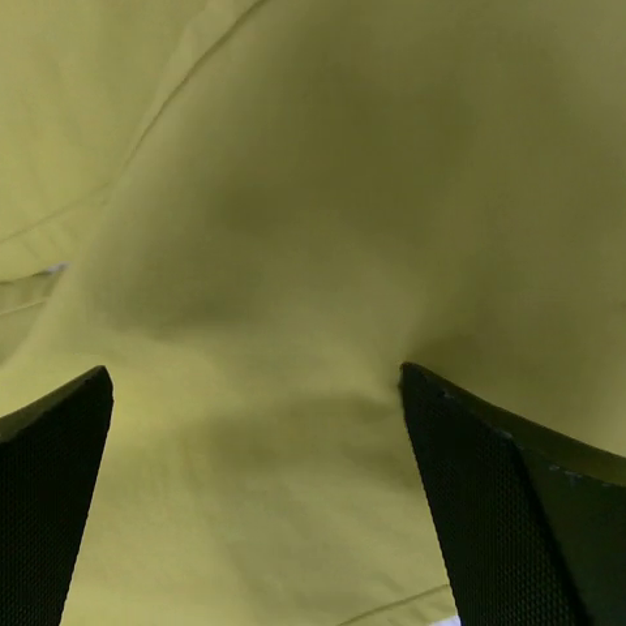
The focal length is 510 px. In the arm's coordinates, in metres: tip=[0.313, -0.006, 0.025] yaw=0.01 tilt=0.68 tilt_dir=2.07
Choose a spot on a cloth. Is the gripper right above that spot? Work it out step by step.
Cloth: pixel (295, 198)
Where the gripper would land: (274, 369)
Gap right in the image: about 0.008 m
Gap up in the image: about 0.052 m
Image right, in the arm's axes = (cos(yaw), sin(yaw)) = (cos(0.01), sin(0.01)) = (1.000, 0.010)
Image up, in the arm's axes = (-sin(yaw), cos(yaw)) = (-0.010, 1.000)
Move = gap right * image right + gap up * image up = 0.008 * (1.000, 0.010) + 0.052 * (-0.010, 1.000) = (0.007, 0.052) m
New position = tip + move = (0.313, -0.006) + (0.007, 0.052) = (0.320, 0.046) m
Length of the move = sqrt(0.007^2 + 0.052^2) = 0.052 m
Lined up (within 0.02 m)? 0.052 >= 0.02, so no
